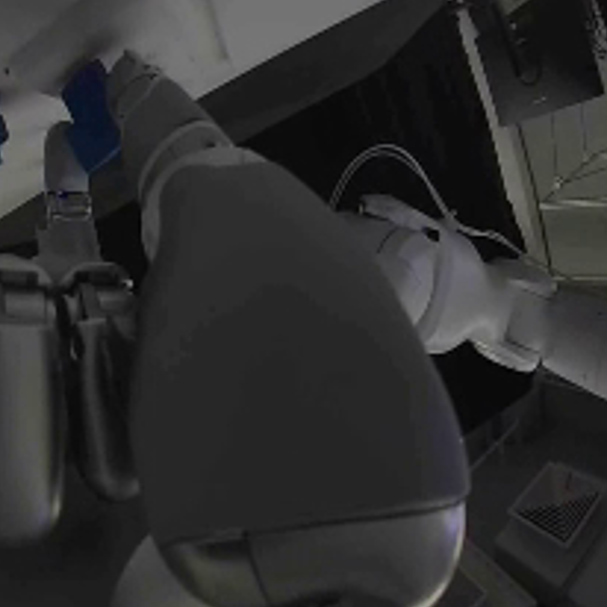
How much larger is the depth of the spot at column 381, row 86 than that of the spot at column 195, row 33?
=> About 45.0 in further away.
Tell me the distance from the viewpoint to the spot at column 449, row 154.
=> Estimated at 52.2 in.
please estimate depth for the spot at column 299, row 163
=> 45.7 in, roughly.
